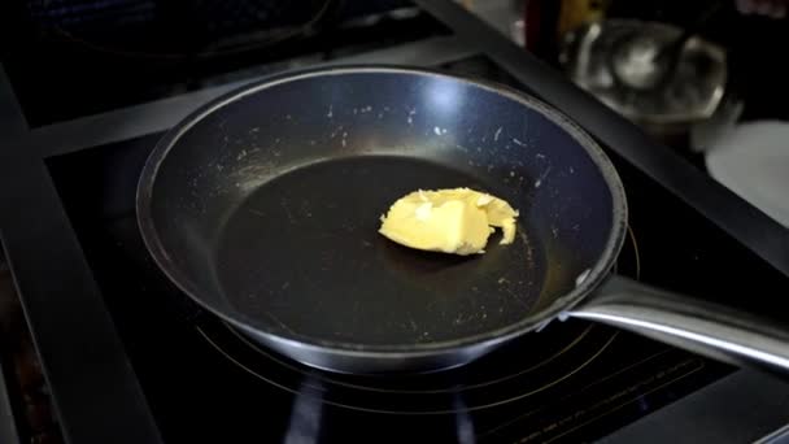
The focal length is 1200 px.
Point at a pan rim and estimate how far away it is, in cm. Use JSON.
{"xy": [384, 348], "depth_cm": 55.1}
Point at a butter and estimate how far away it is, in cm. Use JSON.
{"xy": [448, 221], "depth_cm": 67.5}
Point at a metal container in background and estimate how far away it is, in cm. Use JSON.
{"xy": [635, 64], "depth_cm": 107.5}
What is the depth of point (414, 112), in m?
0.768
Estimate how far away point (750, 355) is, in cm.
55.5
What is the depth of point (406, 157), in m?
0.768
